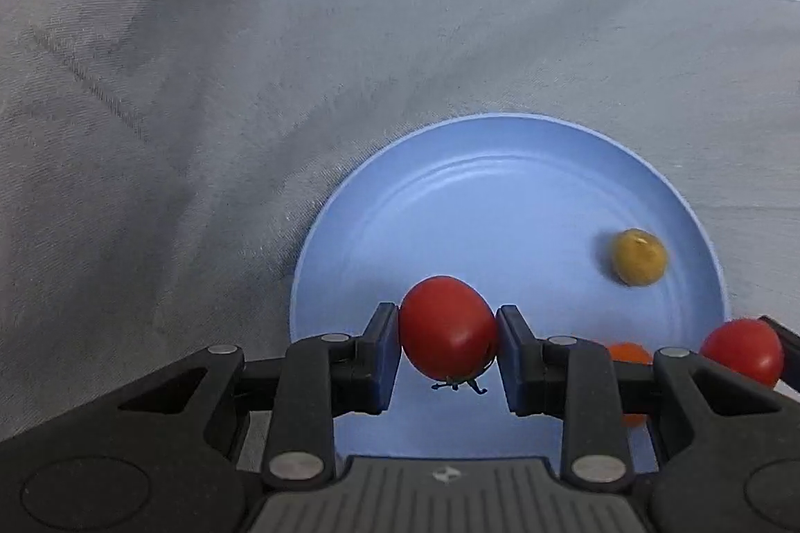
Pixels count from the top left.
If the red tomato at (448, 326) were slid straight toward the yellow-brown fruit at (638, 257), would it move right or left across the image? right
Moving straight from the camera at a steady speed, which of the red tomato at (448, 326) or the yellow-brown fruit at (638, 257) would be reached later? the yellow-brown fruit
Which vertical rule-of-thirds line is the yellow-brown fruit at (638, 257) nearer to: left or right? right
Is it true that the red tomato at (448, 326) is closer to the camera than the yellow-brown fruit at (638, 257)? yes
